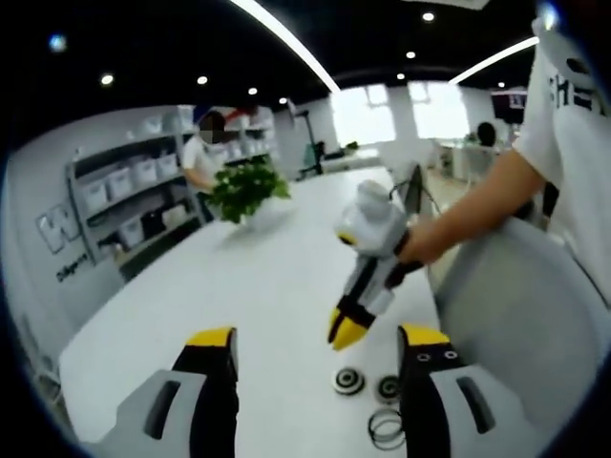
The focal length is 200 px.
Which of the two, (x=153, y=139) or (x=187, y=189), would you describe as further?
(x=187, y=189)

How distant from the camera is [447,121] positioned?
11.814 feet

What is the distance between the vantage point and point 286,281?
1.599 ft

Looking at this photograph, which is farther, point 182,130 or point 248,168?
point 182,130

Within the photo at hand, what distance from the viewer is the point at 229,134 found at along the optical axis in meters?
3.04

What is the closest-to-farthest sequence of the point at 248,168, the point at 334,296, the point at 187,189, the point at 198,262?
the point at 334,296
the point at 198,262
the point at 248,168
the point at 187,189

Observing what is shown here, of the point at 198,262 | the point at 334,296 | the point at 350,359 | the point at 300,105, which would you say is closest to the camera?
the point at 350,359

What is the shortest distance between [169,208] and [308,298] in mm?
2720

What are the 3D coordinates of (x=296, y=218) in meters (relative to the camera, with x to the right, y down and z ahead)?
(-0.073, -0.079, 0.915)

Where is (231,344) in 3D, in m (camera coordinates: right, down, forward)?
(-0.041, 0.055, 0.086)

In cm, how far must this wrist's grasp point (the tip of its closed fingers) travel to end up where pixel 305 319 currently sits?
26.6

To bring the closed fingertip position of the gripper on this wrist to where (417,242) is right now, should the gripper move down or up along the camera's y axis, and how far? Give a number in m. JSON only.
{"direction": "up", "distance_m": 0.050}

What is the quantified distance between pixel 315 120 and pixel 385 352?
5403 mm

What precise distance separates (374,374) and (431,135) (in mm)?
5325

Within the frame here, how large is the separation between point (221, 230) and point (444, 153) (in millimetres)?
4579

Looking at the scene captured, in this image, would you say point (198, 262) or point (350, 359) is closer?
point (350, 359)

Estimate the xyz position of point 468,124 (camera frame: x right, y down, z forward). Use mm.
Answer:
(3890, -2778, 3396)

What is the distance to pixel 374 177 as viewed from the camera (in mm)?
1336

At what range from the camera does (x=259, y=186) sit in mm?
761

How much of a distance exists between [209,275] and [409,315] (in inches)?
22.87

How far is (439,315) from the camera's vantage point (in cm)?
30.1

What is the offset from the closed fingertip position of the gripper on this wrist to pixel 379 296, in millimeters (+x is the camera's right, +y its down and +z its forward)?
(67, 6, 86)

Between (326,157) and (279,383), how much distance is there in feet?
11.90

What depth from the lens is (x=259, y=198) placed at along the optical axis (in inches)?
31.01

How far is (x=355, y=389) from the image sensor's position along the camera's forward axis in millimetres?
199

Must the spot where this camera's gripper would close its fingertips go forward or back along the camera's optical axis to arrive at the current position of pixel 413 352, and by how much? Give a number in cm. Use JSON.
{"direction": "back", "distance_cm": 4.4}

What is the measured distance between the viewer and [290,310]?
39.1 centimetres
